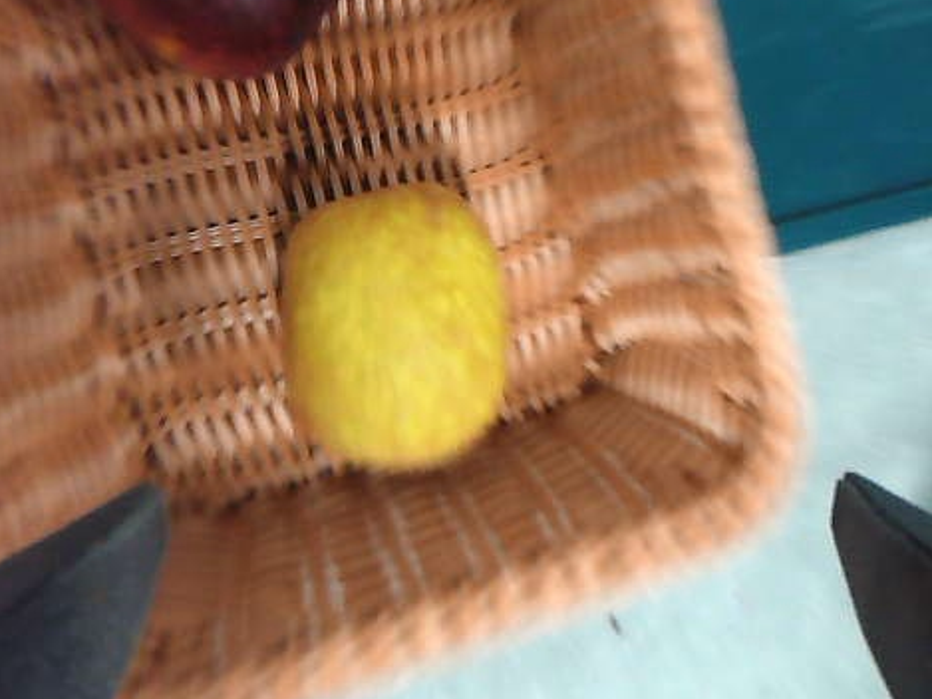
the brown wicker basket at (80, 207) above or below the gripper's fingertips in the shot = above
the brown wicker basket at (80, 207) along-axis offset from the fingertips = 0.129 meters
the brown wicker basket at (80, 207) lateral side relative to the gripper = left
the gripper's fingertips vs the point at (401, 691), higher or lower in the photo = higher
